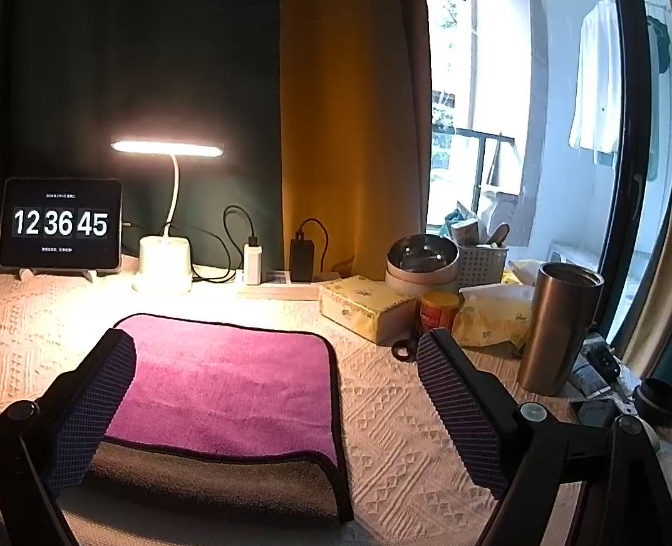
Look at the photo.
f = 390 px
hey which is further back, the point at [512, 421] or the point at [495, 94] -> The point at [495, 94].
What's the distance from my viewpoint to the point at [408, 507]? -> 28.2 cm.
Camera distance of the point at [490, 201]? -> 235.7 cm.
